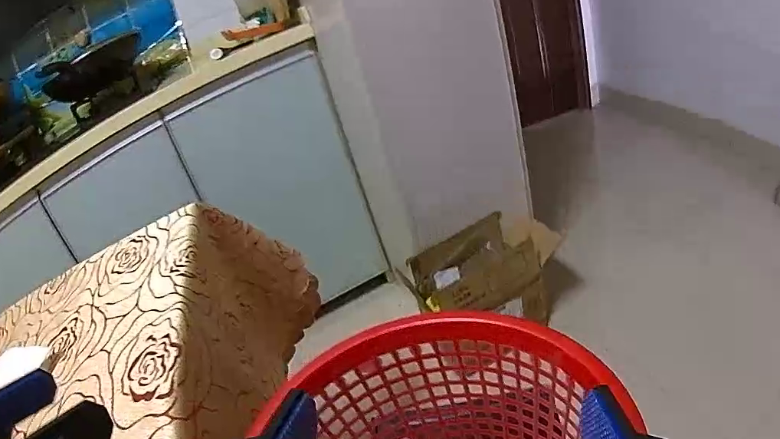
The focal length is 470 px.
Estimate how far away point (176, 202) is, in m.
0.96
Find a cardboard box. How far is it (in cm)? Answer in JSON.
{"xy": [489, 268], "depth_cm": 100.4}
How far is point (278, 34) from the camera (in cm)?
90.1
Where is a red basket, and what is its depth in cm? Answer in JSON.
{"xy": [489, 392], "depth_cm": 29.2}
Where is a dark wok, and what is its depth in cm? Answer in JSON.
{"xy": [76, 80], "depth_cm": 80.1}
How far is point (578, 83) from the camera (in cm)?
210.7
